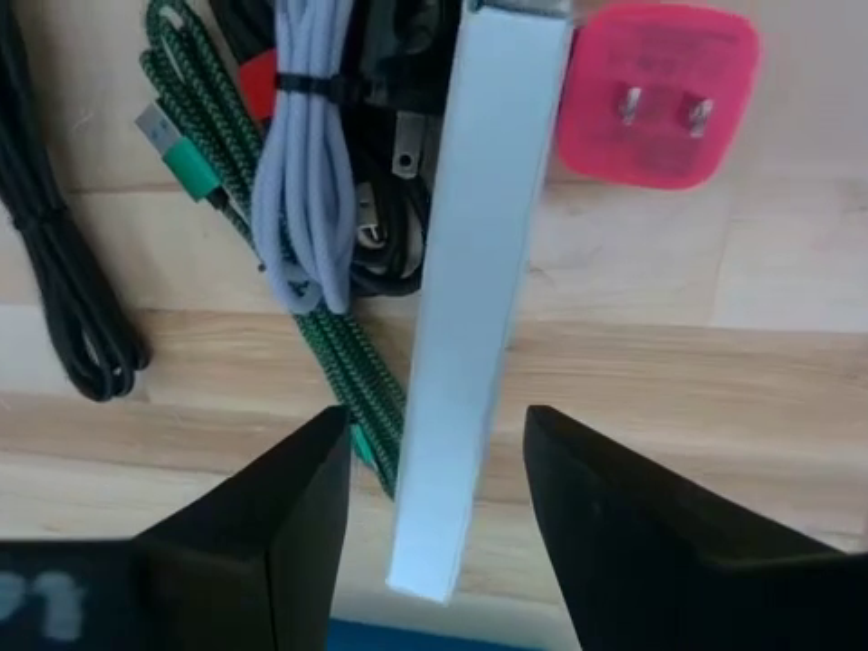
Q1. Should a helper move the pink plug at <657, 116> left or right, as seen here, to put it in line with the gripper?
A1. left

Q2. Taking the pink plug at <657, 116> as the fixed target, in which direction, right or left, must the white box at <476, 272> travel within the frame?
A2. right

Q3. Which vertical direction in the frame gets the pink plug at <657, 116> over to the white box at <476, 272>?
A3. down

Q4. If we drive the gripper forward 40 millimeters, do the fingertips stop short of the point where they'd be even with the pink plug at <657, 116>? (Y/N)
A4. N

